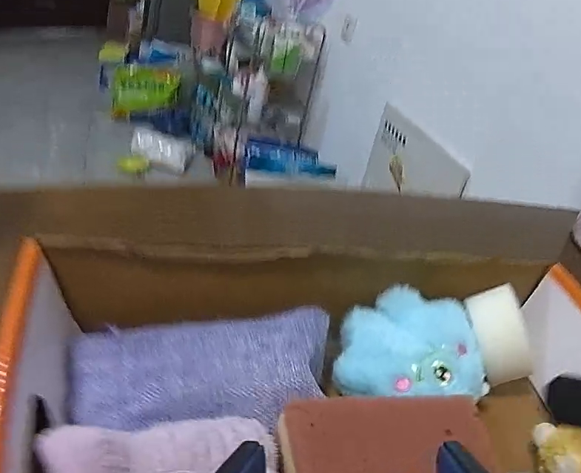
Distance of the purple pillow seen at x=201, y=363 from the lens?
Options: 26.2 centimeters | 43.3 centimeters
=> 26.2 centimeters
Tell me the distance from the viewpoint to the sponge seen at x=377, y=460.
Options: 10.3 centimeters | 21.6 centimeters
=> 21.6 centimeters
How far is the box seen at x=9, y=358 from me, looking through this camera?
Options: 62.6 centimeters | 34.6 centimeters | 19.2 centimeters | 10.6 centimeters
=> 19.2 centimeters
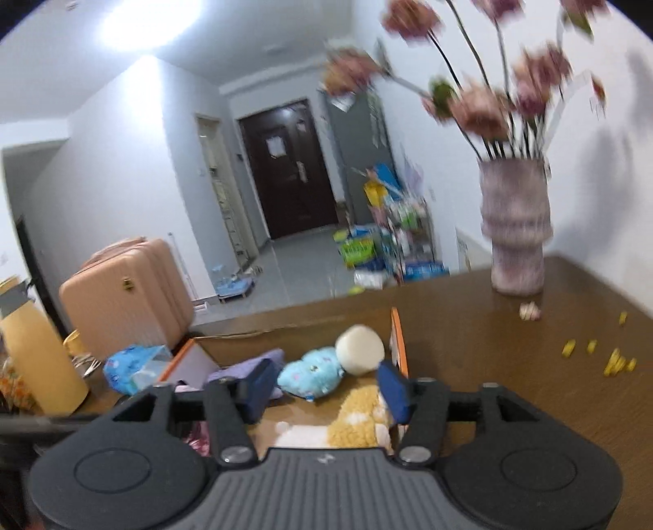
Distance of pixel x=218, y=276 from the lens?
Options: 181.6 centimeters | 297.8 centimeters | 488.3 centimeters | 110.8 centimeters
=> 297.8 centimeters
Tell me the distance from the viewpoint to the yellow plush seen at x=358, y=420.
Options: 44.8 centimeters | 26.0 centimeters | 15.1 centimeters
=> 26.0 centimeters
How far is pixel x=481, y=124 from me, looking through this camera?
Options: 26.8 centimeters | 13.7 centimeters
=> 26.8 centimeters
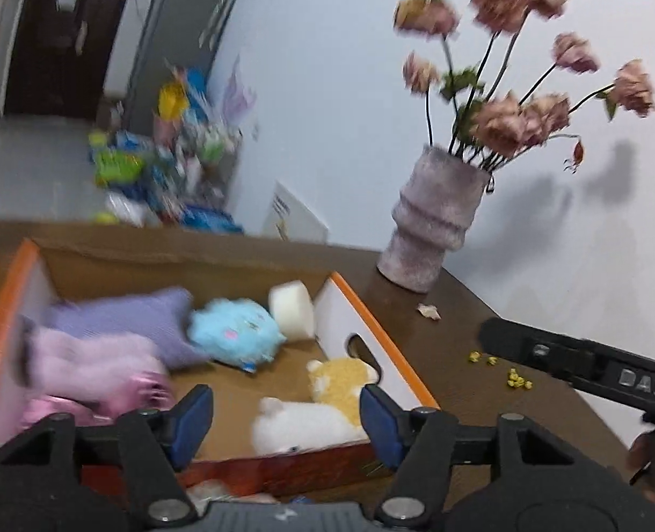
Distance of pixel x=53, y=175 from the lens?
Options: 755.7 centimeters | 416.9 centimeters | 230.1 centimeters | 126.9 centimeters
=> 230.1 centimeters
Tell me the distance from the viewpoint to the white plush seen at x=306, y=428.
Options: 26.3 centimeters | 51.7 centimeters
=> 26.3 centimeters
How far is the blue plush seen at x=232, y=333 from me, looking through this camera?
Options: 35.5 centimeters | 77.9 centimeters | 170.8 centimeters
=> 35.5 centimeters
